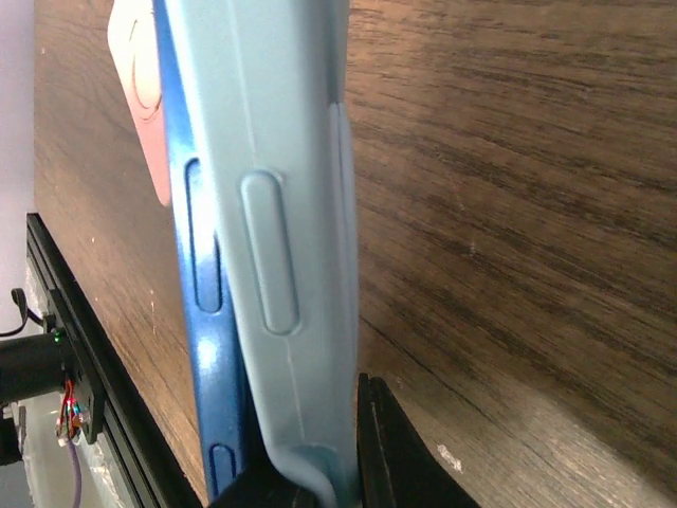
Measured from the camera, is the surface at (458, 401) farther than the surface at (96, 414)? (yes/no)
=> No.
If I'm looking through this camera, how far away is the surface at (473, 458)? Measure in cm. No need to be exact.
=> 12
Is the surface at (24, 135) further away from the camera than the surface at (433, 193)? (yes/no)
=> Yes.
